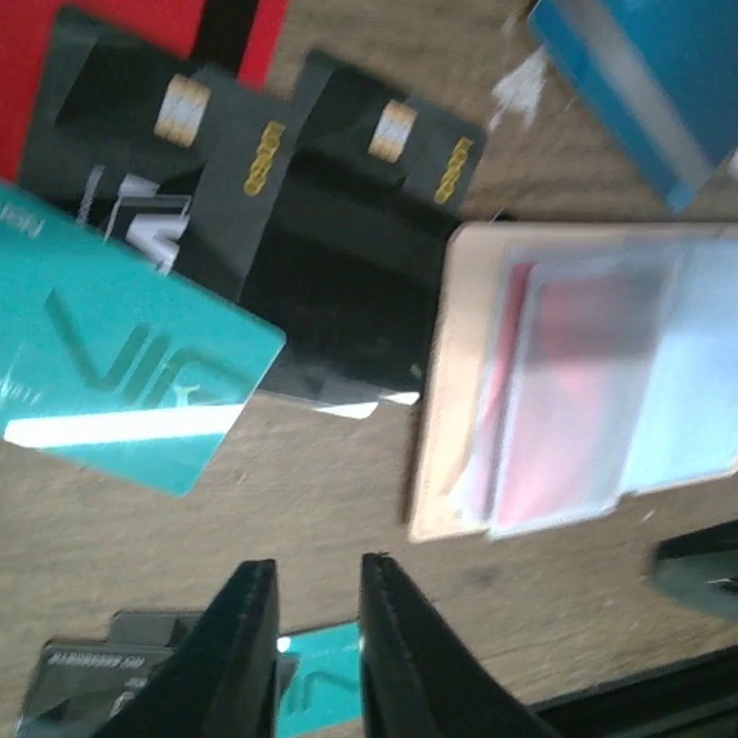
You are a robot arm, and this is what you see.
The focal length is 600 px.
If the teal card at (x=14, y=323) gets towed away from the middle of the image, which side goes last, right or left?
right
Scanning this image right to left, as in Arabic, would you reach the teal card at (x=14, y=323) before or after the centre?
after
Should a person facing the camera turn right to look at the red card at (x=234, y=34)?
yes
